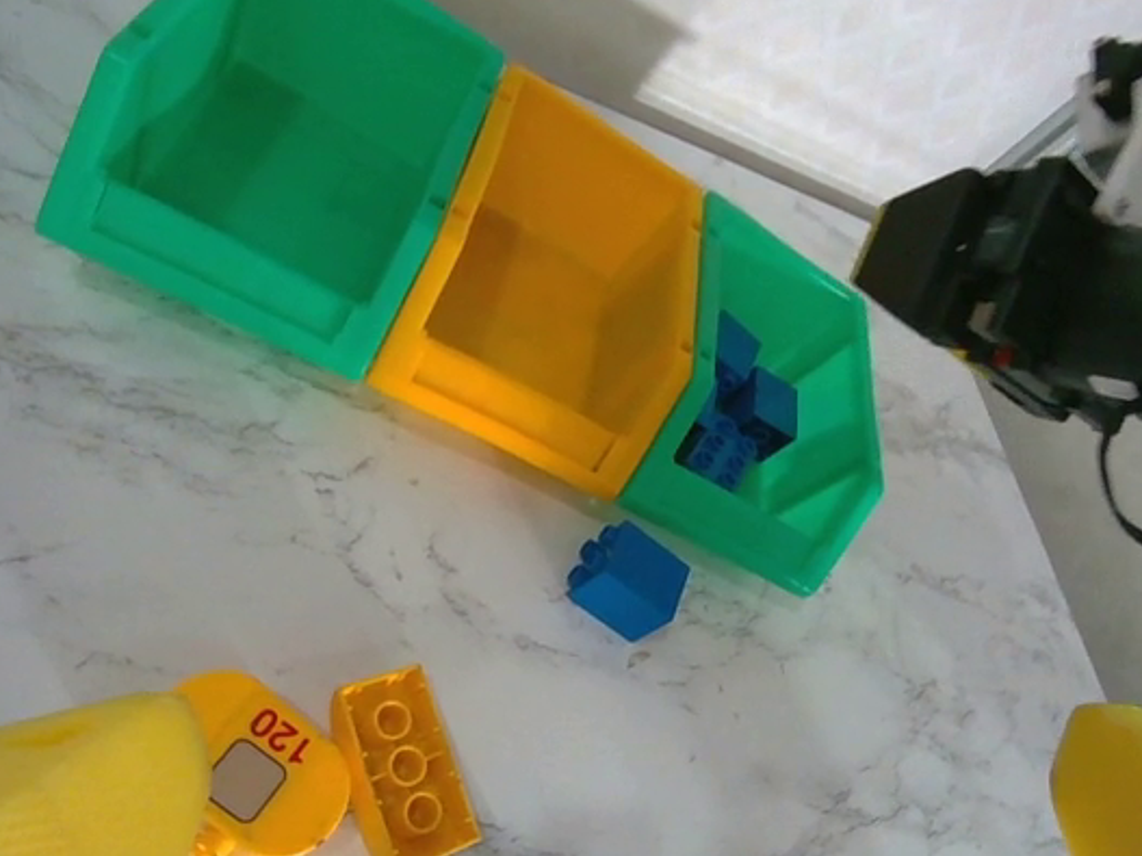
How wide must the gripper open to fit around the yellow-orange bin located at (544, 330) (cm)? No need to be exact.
12cm
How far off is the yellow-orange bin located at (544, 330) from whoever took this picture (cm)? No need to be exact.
45cm
